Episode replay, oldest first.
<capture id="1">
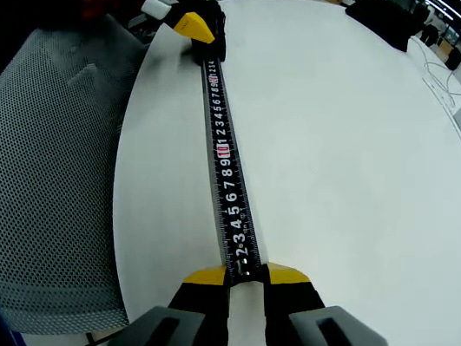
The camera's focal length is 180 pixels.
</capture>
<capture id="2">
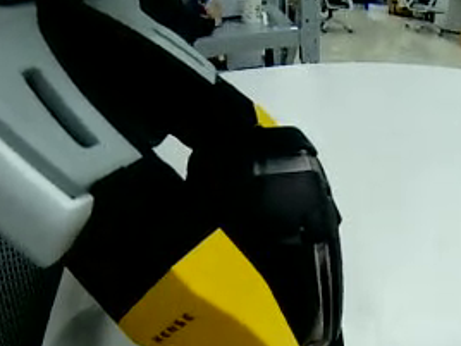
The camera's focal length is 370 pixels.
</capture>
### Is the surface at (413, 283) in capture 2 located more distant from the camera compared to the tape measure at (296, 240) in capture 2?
yes

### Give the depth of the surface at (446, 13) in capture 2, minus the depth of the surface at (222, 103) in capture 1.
369.0 cm

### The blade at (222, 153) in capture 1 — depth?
approx. 15.5 cm

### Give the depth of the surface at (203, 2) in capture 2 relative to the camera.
approx. 95.1 cm

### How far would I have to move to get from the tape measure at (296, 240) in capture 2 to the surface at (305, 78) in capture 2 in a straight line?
approx. 35.6 cm

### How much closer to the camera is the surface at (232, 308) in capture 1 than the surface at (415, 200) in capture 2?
9.6 cm

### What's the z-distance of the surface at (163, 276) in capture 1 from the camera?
approx. 12.8 cm

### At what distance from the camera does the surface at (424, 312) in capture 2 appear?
approx. 14.1 cm

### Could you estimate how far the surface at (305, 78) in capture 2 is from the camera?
approx. 41.7 cm

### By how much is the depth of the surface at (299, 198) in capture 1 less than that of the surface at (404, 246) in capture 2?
3.6 cm

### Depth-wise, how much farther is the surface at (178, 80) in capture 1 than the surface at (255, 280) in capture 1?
approx. 10.7 cm

